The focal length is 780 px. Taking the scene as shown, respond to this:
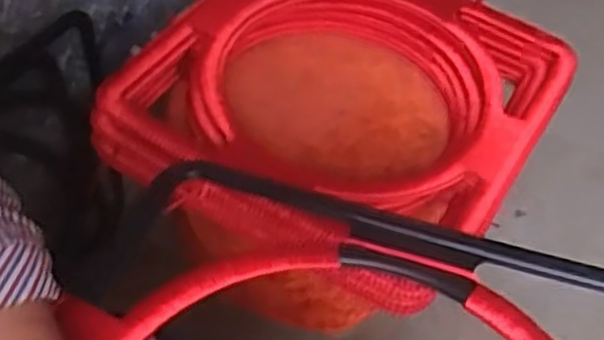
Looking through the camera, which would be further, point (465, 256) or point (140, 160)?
point (140, 160)

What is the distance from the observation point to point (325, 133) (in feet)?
2.388

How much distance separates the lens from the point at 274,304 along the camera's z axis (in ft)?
2.516

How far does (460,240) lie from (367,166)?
25.7cm

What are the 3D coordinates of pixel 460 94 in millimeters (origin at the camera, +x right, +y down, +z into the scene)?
(150, -72, 733)

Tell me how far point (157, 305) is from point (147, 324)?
0.011 m

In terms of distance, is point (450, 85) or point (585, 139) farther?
point (585, 139)

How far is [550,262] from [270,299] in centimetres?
38.1

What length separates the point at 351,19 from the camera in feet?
2.606

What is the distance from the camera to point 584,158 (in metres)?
1.117

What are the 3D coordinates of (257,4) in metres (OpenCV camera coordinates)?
(-0.042, -0.158, 0.740)

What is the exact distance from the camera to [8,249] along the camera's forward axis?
13.86 inches

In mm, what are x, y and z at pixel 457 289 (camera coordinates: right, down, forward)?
(85, 65, 422)

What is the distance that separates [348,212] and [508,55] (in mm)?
382

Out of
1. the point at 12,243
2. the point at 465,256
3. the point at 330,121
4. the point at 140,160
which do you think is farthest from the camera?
the point at 330,121

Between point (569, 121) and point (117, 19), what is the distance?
697 mm

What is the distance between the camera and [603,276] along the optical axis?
1.380 ft

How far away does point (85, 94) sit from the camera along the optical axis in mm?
799

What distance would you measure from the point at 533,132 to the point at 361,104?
164mm

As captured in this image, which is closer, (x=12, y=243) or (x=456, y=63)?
(x=12, y=243)

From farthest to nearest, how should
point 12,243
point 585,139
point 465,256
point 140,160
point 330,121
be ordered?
1. point 585,139
2. point 330,121
3. point 140,160
4. point 465,256
5. point 12,243

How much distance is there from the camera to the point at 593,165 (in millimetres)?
1104

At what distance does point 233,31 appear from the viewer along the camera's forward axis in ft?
2.354
